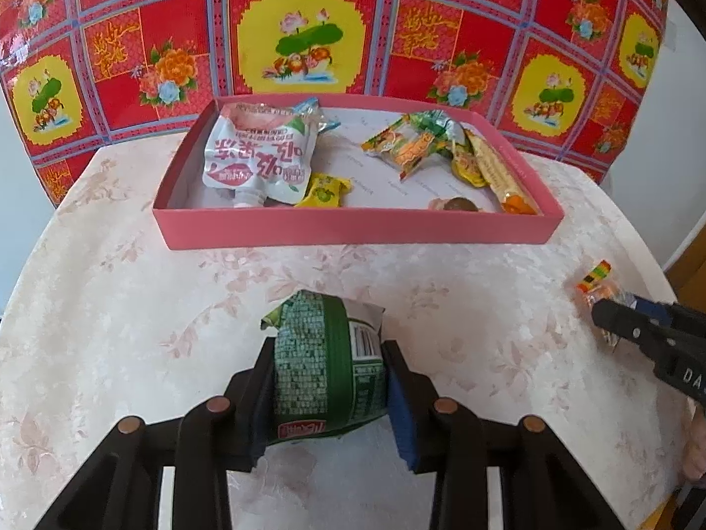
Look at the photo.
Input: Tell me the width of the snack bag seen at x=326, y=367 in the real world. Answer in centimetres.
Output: 3.8 centimetres
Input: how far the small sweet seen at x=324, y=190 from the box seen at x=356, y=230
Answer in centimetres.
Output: 3.3 centimetres
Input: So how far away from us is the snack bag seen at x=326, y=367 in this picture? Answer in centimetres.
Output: 9.6 centimetres
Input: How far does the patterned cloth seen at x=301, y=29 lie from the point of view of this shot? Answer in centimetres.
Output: 20.6 centimetres
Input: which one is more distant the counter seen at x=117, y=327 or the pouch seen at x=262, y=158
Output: The pouch
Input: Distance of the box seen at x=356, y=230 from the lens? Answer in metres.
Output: 0.170 metres
